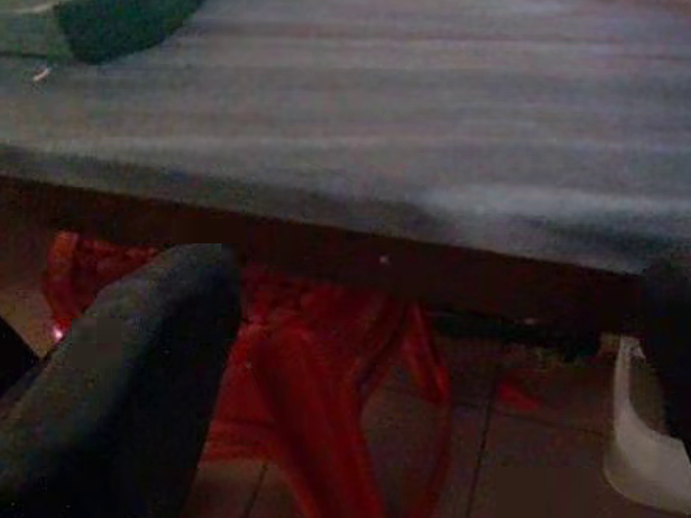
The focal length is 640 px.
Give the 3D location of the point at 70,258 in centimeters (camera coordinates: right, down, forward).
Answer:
(-22.0, -0.1, 53.2)

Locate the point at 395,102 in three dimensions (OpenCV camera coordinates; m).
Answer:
(0.015, -0.046, 0.186)

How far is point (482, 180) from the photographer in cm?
15.8

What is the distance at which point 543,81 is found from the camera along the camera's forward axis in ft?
0.604

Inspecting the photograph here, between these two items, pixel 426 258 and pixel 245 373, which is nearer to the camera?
pixel 426 258

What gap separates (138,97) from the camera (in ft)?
0.676

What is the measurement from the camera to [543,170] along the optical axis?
15.7 centimetres

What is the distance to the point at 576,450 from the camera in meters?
0.812

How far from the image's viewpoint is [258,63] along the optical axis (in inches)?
8.32

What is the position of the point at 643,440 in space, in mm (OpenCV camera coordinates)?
(330, 202, 680)

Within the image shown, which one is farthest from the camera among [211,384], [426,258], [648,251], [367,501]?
[367,501]

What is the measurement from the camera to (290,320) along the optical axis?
445 mm

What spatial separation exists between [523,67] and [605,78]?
25 mm

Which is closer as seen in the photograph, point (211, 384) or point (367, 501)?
point (211, 384)

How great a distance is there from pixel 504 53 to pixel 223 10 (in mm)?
110

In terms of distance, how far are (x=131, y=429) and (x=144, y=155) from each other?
134 millimetres

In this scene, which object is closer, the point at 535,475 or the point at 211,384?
the point at 211,384

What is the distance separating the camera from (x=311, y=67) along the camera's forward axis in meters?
0.206

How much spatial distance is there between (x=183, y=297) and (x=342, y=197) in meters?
0.092

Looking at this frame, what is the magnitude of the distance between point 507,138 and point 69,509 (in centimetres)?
14.0

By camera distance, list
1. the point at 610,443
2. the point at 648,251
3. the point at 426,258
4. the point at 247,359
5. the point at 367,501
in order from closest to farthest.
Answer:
the point at 648,251 → the point at 426,258 → the point at 247,359 → the point at 367,501 → the point at 610,443

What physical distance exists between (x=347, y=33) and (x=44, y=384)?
0.589ft

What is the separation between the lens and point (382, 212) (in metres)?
0.166
